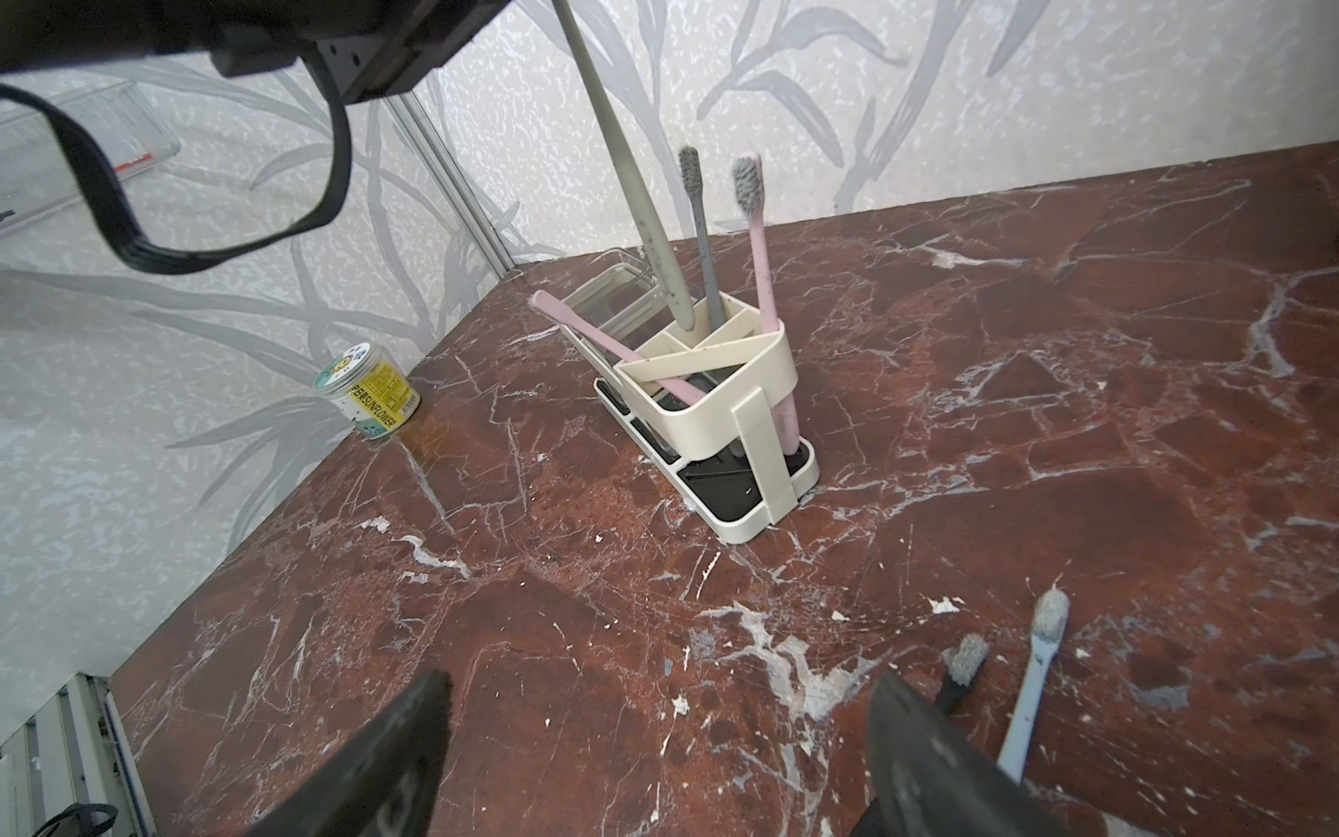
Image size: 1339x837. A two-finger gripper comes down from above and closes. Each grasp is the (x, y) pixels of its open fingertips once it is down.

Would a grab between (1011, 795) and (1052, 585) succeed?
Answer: Yes

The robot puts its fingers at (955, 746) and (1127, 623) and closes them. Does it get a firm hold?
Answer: No

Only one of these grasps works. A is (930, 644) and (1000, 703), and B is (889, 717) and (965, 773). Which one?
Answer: A

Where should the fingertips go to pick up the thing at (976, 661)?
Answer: [[928, 649], [1003, 697]]

